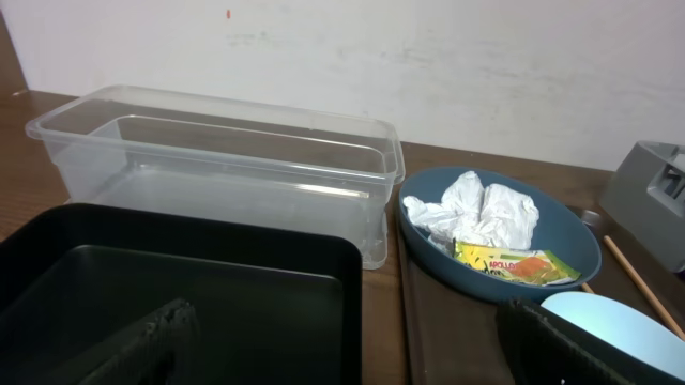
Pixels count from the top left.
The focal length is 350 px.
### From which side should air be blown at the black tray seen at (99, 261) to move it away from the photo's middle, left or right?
right

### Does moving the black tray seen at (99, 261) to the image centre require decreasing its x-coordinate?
no

